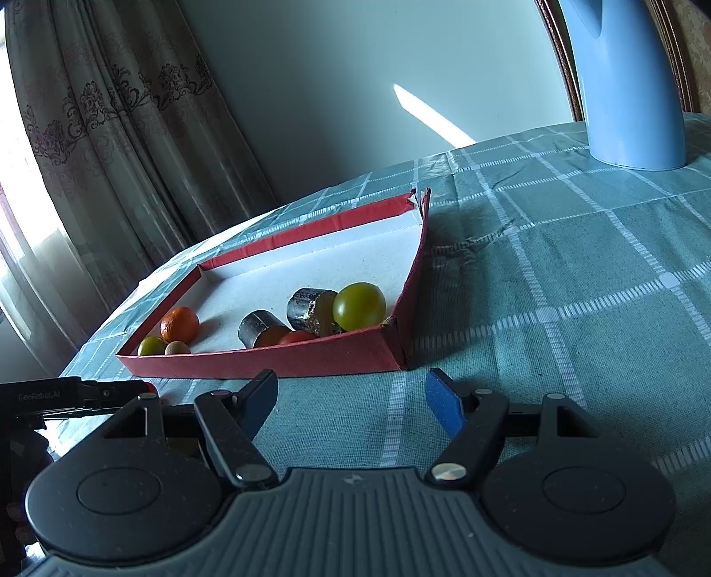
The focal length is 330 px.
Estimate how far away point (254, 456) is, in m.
0.062
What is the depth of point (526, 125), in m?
0.806
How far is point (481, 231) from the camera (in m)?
0.270
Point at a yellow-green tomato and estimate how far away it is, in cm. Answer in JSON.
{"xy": [359, 305], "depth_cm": 20.3}
